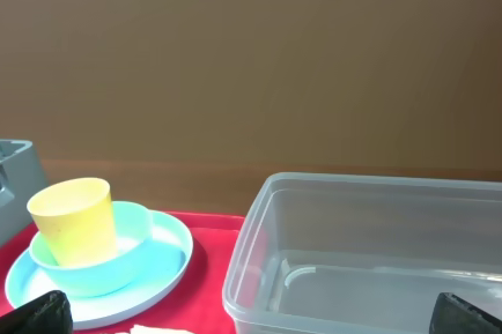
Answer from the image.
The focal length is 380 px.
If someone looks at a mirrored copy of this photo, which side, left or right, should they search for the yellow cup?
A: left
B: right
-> B
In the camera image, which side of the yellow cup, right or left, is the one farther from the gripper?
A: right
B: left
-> B
